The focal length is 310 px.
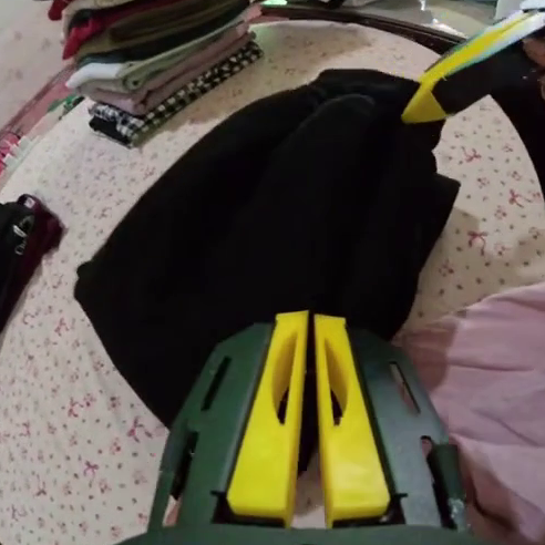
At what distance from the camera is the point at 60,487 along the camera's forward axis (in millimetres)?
305

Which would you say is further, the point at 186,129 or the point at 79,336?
the point at 186,129

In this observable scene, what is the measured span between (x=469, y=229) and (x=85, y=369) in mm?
522

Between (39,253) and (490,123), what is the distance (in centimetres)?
81.4

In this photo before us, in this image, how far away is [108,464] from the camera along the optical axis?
304 millimetres

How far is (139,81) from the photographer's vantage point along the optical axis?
0.539 m

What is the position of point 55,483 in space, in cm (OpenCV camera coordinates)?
(-31.4, 27.2, 31.0)

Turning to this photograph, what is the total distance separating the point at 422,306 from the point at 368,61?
544 mm

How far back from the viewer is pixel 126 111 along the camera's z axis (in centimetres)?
59.5

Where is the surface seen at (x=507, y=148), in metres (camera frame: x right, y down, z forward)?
(0.336, -0.198, 0.362)

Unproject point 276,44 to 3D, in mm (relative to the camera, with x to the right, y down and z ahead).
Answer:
(-7, -586, 699)

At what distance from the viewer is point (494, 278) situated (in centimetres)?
28.2

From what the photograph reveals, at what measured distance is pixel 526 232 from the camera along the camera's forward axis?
29.6cm

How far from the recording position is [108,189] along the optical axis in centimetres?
56.3

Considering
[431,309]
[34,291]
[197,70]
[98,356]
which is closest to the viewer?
[431,309]

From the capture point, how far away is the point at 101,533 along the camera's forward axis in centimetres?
26.4

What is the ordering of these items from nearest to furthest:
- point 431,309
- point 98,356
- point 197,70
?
point 431,309 → point 98,356 → point 197,70

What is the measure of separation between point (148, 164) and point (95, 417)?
0.438m

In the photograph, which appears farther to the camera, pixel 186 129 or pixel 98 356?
pixel 186 129

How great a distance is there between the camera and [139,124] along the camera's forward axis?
1.914 ft

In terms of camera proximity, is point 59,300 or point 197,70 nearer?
point 59,300

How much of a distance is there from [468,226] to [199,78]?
2.017 ft

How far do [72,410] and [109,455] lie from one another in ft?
0.308
